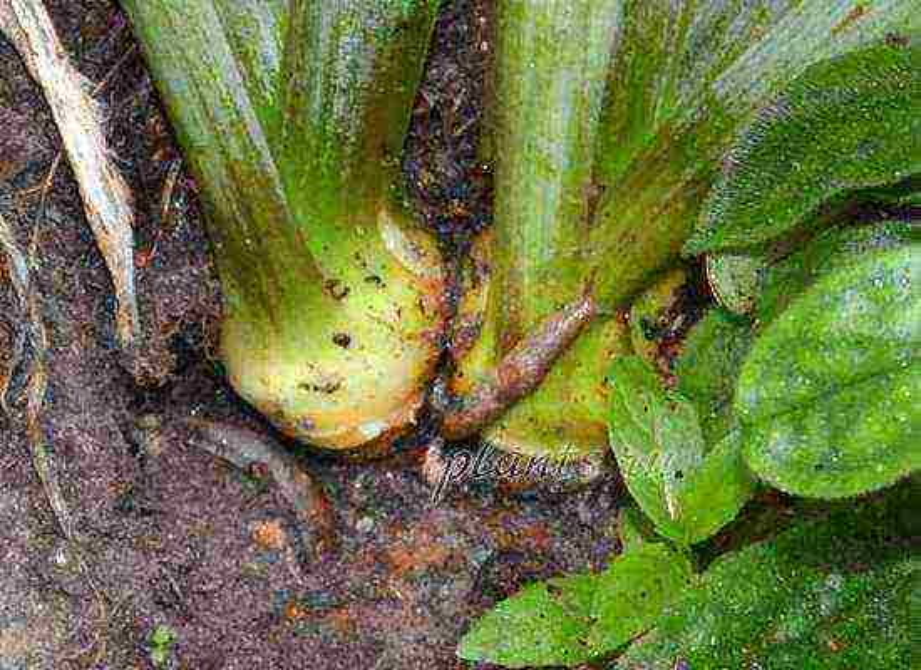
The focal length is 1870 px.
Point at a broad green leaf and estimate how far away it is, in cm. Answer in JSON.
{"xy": [580, 612], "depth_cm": 37.7}
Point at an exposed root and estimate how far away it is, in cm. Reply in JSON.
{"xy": [518, 371], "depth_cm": 38.8}
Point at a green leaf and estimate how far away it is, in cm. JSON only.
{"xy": [672, 456], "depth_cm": 36.8}
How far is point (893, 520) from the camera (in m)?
0.345
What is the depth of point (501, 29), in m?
0.371
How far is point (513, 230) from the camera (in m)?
0.384
